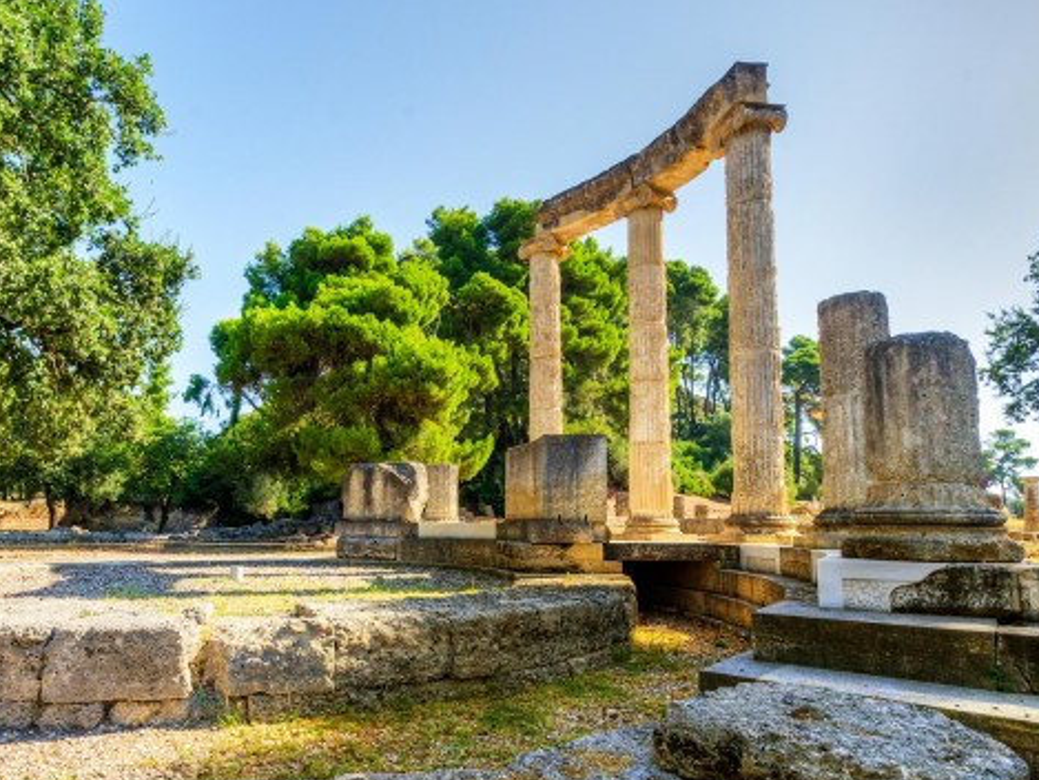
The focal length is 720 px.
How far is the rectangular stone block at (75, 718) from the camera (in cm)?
405.5
